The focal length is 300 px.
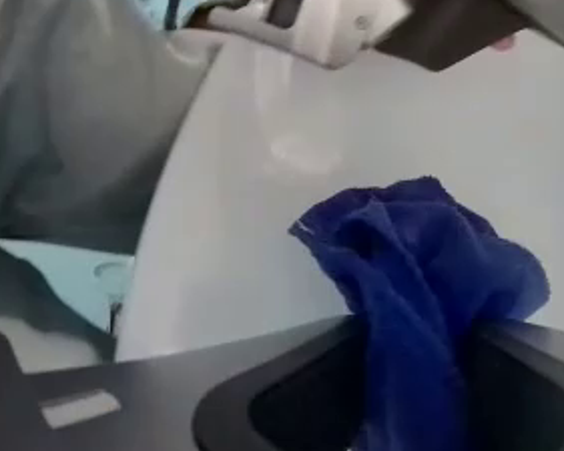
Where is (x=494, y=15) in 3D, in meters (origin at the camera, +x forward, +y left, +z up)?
(0.094, -0.090, 0.099)

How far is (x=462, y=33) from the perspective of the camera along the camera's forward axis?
11.1 cm

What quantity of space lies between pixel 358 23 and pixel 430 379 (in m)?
0.130

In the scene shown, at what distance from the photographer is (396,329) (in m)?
0.086

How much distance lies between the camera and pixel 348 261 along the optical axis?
0.099 meters

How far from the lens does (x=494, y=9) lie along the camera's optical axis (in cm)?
9.1

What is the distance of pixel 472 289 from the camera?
8.2 centimetres

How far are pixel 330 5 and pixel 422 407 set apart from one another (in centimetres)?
14.3

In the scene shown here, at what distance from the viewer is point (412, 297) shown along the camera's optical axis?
0.287 ft

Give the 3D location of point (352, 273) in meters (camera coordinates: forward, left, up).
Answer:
(0.098, -0.022, -0.016)

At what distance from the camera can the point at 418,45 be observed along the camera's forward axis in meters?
0.129

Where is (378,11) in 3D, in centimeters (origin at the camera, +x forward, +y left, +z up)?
(9.6, -3.0, 8.3)

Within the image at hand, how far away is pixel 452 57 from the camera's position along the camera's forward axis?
0.125 m

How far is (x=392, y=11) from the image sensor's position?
97mm
